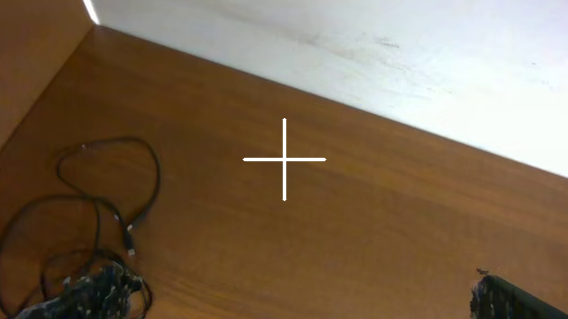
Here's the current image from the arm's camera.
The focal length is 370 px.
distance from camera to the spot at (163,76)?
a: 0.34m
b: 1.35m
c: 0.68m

c: 0.68m

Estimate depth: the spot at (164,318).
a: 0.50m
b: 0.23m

a: 0.50m

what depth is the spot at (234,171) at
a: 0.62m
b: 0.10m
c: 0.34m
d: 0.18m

a: 0.62m

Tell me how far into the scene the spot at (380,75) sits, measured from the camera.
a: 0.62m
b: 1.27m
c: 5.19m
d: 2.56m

a: 0.62m

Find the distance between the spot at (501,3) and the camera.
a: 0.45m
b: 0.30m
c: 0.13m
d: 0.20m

a: 0.45m

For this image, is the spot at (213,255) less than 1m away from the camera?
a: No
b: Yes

b: Yes

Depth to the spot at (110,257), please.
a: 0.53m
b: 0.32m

a: 0.53m

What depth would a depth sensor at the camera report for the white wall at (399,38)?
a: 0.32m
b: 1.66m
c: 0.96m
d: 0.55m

d: 0.55m

